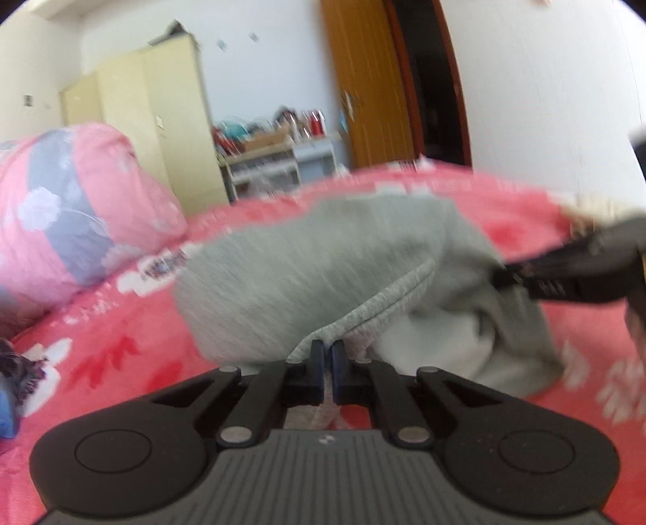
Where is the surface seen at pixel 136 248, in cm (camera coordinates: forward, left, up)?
(64.2, 47.6, 7.0)

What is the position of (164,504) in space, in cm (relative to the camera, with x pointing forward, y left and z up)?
(3.5, 2.8, -3.9)

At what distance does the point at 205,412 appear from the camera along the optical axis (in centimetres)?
6.7

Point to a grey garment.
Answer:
(307, 266)

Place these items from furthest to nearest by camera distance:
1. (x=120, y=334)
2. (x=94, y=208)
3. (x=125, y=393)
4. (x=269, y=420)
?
(x=94, y=208) → (x=120, y=334) → (x=125, y=393) → (x=269, y=420)

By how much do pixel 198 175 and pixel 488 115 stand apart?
1.95m

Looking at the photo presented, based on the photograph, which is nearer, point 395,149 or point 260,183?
point 260,183

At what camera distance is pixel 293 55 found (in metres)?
2.00

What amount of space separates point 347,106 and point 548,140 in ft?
4.83

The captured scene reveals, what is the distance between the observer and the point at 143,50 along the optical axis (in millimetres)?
1341

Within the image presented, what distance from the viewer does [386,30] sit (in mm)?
1952

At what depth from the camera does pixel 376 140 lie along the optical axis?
2.21m

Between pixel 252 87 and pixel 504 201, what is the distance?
7.226 feet

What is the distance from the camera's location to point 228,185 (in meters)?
1.95

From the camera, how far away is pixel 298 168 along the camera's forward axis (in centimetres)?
200.9

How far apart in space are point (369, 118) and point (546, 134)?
1359 mm

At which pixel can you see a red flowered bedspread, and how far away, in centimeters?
(525, 210), 47.1 centimeters

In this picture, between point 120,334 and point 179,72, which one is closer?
point 120,334

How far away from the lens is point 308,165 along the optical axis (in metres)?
2.05
